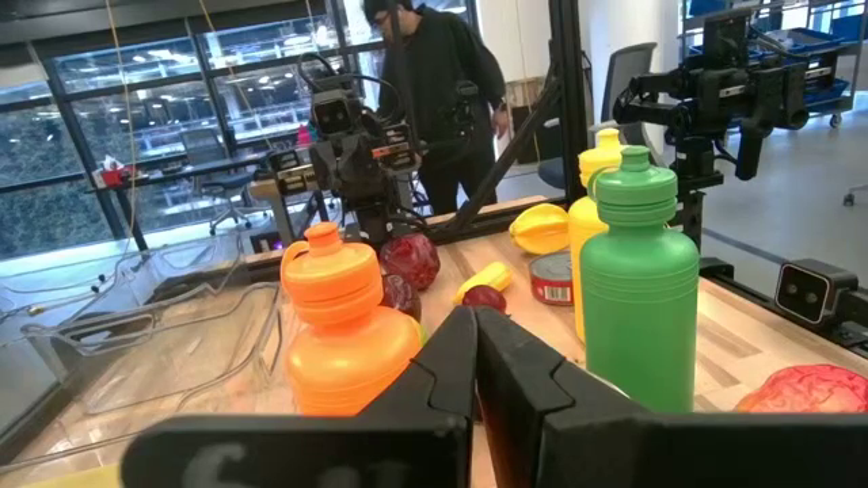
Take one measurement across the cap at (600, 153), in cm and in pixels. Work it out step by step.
Real size ≈ 3.6 cm
Edge pixels: (580, 167), (618, 142)
Apparent size = √((618 − 580)² + (167 − 142)²) = 45 px
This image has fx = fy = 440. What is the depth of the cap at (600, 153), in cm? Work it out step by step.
Depth = focal length × real size ÷ apparent size = 440 × 3.6 ÷ 45 = 35.2 cm
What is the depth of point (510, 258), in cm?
65.0
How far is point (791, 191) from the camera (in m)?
3.01
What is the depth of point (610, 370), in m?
0.29
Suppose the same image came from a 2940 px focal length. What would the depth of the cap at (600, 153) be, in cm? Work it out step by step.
Depth = focal length × real size ÷ apparent size = 2940 × 3.6 ÷ 45 = 235.2 cm
